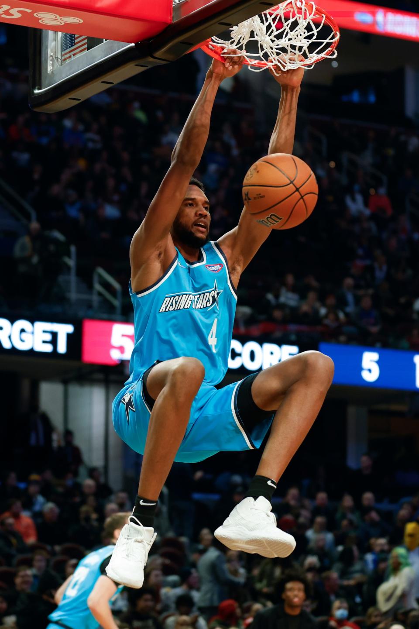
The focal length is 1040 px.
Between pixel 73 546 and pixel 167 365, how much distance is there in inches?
276

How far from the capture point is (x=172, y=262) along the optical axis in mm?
5094

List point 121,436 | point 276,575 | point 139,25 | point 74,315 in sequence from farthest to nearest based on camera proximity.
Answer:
1. point 74,315
2. point 276,575
3. point 121,436
4. point 139,25

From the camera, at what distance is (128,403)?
4988 mm

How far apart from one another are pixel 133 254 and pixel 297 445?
1219 mm

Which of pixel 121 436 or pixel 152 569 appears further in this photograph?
pixel 152 569

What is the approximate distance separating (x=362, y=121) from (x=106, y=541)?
1608 cm

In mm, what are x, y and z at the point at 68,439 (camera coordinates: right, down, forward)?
(-2028, 1805, 14984)

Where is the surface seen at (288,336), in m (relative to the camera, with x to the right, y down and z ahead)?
(1.10, 0.30, 14.47)

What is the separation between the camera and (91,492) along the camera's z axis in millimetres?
12773

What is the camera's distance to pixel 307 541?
12586 millimetres

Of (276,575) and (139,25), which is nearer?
(139,25)

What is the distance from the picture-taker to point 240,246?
5422 millimetres

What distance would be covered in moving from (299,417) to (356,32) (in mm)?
19827

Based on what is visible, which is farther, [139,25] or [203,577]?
[203,577]

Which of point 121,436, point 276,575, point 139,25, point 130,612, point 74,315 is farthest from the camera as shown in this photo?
point 74,315

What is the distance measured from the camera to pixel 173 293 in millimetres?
5039

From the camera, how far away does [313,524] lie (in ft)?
44.8

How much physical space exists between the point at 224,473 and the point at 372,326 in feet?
10.6

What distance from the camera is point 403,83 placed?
25016 millimetres

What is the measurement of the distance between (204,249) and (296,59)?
1093mm

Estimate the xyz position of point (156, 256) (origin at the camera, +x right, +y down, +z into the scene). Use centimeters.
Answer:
(-26, -28, 502)

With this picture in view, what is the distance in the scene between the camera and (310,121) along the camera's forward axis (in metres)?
23.2
